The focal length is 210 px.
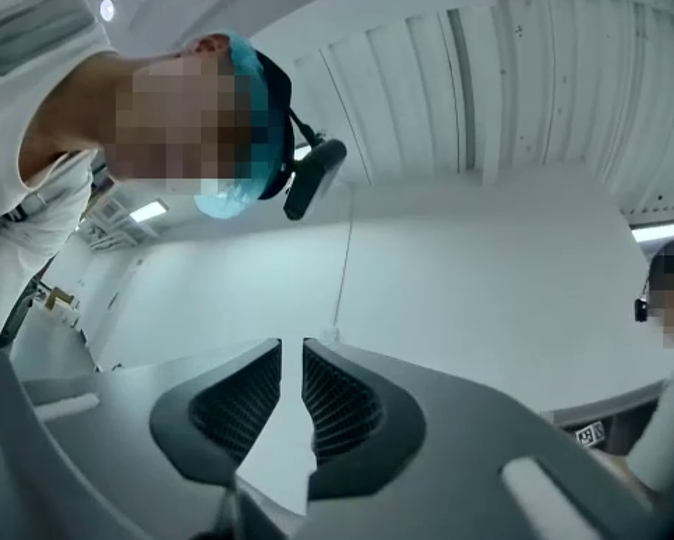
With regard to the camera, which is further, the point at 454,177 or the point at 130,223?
the point at 130,223

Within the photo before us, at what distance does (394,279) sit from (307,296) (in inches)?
21.99

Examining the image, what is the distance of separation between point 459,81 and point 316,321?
5.607 feet

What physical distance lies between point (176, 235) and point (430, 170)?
3.665 m

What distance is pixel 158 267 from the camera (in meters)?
2.504

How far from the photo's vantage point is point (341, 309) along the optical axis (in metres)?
1.275

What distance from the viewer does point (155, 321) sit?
1854 mm

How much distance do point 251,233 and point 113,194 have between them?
2958 mm

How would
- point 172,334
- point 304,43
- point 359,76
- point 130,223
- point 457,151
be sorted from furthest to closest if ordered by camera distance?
point 130,223 → point 172,334 → point 457,151 → point 359,76 → point 304,43

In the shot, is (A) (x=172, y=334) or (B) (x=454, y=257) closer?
(B) (x=454, y=257)

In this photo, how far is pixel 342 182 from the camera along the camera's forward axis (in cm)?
178.8

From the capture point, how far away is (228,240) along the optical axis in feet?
7.040

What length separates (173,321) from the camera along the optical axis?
1.748 meters

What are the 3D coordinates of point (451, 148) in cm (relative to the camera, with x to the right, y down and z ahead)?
(87.4, -84.7, 134.5)

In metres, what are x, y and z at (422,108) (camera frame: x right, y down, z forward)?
(0.597, -1.009, 1.117)

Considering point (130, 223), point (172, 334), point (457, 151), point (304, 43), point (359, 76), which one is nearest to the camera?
point (304, 43)

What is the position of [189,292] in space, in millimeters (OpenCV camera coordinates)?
(-1541, 282, 1905)

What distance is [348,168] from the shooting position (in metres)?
1.646

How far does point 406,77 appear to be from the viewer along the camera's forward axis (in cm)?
95.6

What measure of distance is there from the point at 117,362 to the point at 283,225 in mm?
2739

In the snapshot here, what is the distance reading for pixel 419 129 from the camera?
4.122ft

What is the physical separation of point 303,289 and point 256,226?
105.6cm
